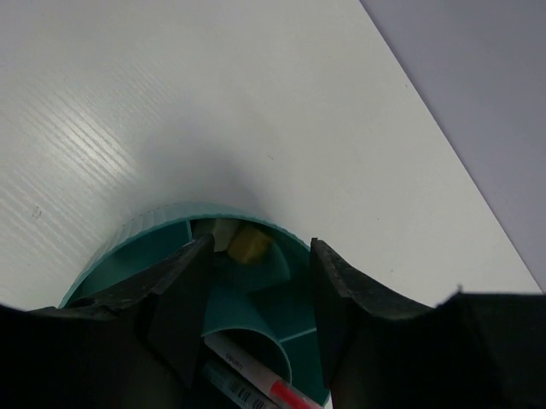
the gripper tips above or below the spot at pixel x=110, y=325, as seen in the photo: above
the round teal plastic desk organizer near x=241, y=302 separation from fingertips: 4 centimeters
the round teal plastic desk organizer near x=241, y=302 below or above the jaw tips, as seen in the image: below
